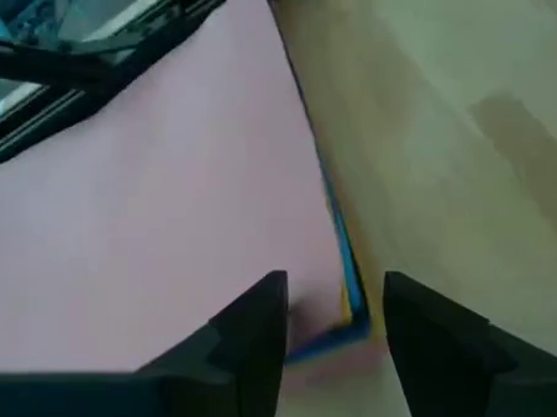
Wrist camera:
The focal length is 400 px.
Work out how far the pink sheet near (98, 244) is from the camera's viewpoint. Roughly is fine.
The camera is 19 cm from the pink sheet near (98, 244).
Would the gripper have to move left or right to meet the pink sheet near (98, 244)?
Confirmed: left.
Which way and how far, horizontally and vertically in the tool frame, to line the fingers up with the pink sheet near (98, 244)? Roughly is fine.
Aligning the claw with the pink sheet near (98, 244) in the end effector's frame takes 11 cm left and 2 cm down.
